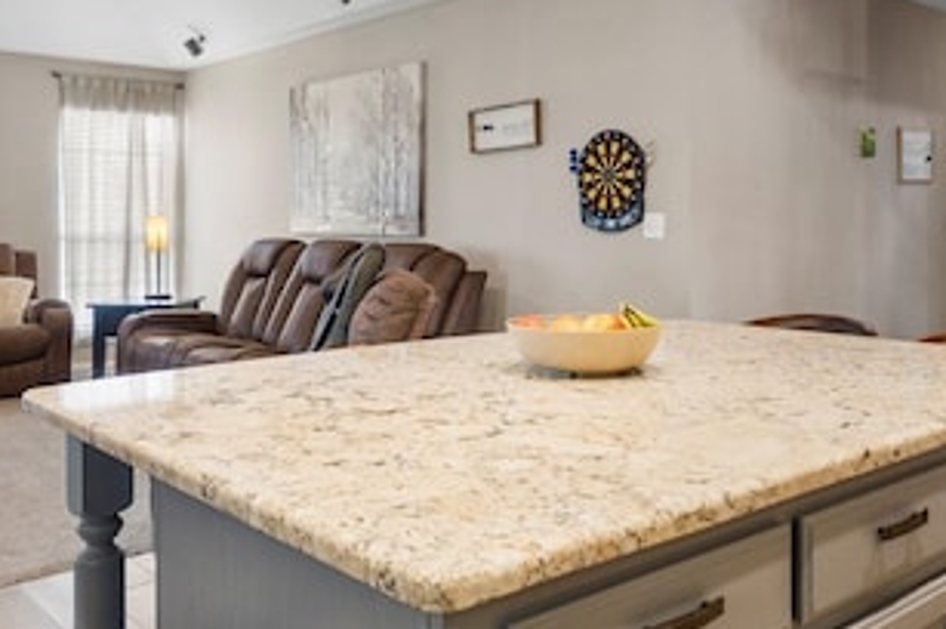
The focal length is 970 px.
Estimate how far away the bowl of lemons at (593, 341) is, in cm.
180.6
